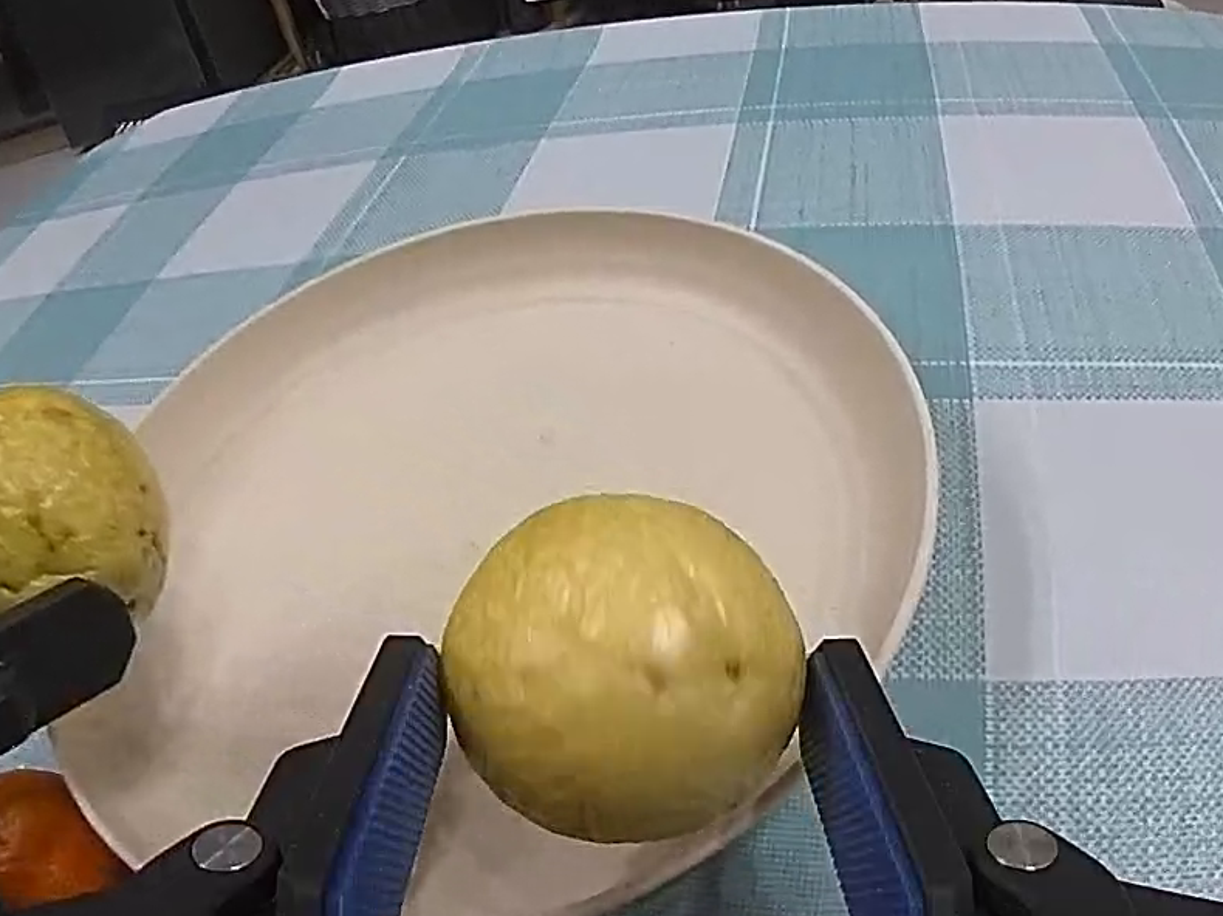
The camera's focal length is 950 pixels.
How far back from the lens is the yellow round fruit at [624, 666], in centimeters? About 10.2cm
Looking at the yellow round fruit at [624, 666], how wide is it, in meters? About 0.044m
